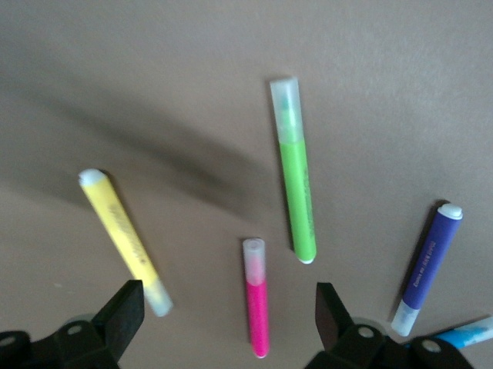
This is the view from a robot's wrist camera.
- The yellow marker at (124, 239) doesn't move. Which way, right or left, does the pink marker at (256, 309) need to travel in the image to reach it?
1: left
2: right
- 1: left
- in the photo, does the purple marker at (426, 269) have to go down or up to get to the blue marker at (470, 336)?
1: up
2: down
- 2: down
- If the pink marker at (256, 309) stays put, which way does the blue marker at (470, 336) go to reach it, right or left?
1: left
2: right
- 1: left
